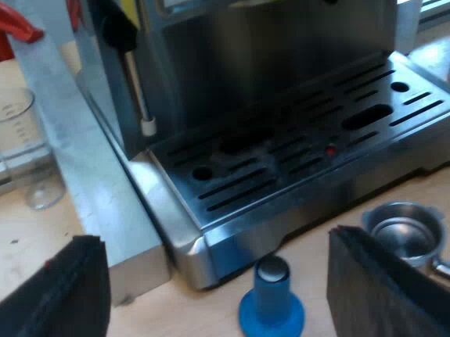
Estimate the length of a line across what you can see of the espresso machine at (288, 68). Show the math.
True size ≈ 32.3 cm
Edge pixels: (105, 134), (394, 31)
Apparent size = √((394 - 105)² + (134 - 31)²) = 307 px
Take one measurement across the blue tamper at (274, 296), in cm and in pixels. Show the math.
True size ≈ 4.1 cm
Edge pixels: (243, 296), (296, 296)
Apparent size = 296 - 243 = 53 px
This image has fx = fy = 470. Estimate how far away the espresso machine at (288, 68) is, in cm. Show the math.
Depth = focal length · true size / apparent size = 470 · 32.3 / 307 = 49.4 cm
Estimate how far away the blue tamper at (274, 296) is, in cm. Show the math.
Depth = focal length · true size / apparent size = 470 · 4.1 / 53 = 36.4 cm
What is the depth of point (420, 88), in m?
0.469
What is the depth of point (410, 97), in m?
0.462
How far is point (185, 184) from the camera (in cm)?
40.9
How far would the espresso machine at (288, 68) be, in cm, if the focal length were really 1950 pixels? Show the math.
Depth = focal length · true size / apparent size = 1950 · 32.3 / 307 = 205.2 cm
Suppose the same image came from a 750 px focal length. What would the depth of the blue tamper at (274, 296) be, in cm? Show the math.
Depth = focal length · true size / apparent size = 750 · 4.1 / 53 = 58.0 cm
